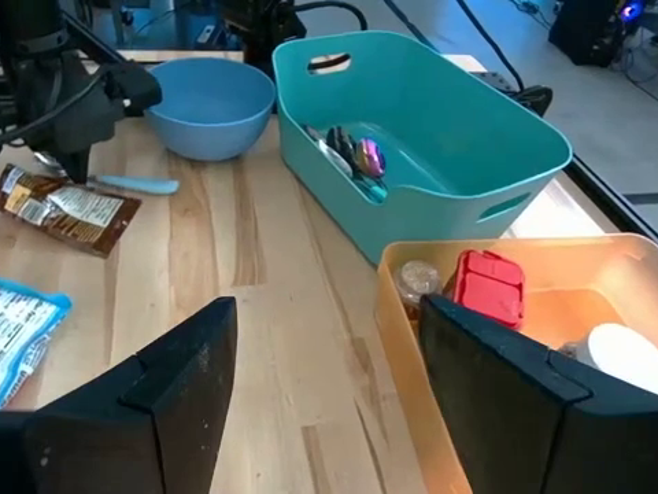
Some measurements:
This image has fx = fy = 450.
(1) Please compare the orange bin at (565,310) and the blue bowl at (209,102) and say which is nearer to the camera.
Solution: orange bin
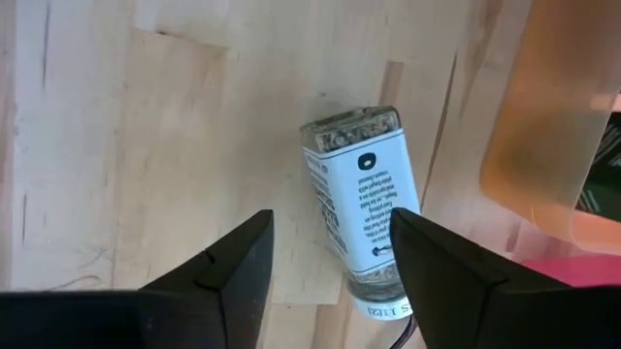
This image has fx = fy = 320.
(2) Please compare the jar at (361,218) and the point at (499,278) and say which is nearer to the camera.
Solution: point at (499,278)
